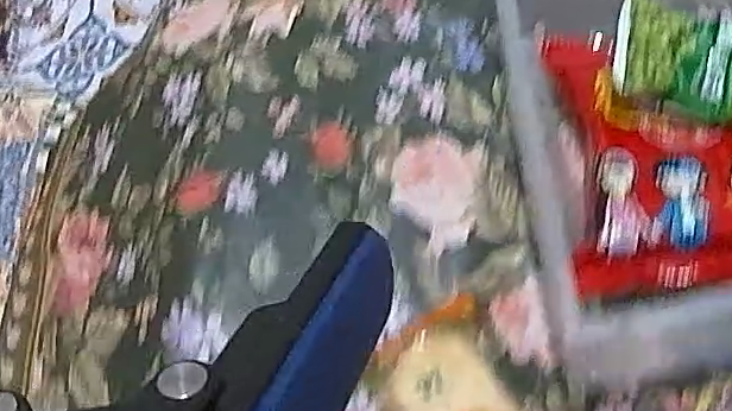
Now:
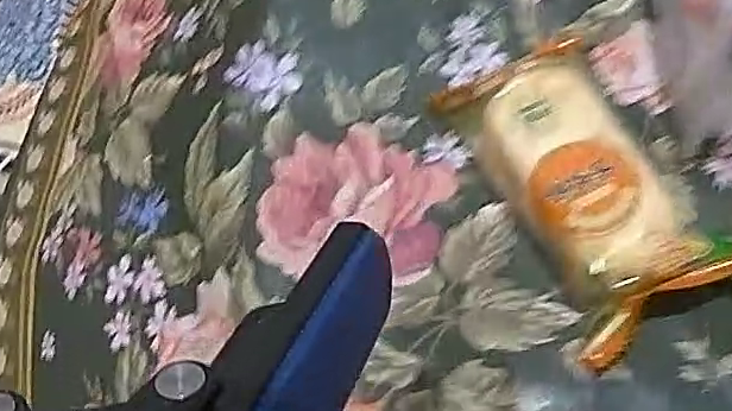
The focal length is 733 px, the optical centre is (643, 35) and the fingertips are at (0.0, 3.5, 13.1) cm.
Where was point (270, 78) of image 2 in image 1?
[201, 335]
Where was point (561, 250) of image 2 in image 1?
out of view
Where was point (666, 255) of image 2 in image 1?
out of view
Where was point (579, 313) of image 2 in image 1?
out of view
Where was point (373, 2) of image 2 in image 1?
[286, 261]
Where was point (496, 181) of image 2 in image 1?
out of view
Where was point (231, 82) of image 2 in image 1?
[167, 340]
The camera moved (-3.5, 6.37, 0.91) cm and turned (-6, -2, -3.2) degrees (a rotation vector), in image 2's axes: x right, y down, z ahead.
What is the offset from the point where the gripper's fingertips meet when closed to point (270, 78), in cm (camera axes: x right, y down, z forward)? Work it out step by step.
In image 1: (201, 335)
Lens distortion: too large to triangulate
Depth by eye: about 22.0 cm
Right of the camera: about -12.4 cm
Down from the camera: about 1.5 cm
From the fingertips = (right, down, depth) - fingertips = (-12.4, 1.5, 22.0) - (0.0, 3.5, 13.1) = (-12.4, -2.0, 8.9) cm
Between the fingers? no
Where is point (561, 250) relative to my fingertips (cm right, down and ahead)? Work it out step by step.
In image 1: out of view, so can't triangulate
Depth by eye: about 19.4 cm
Right of the camera: about -2.2 cm
Down from the camera: about 5.9 cm
From the fingertips = (right, down, depth) - fingertips = (-2.2, 5.9, 19.4) - (0.0, 3.5, 13.1) = (-2.2, 2.4, 6.3) cm
Between the fingers? no
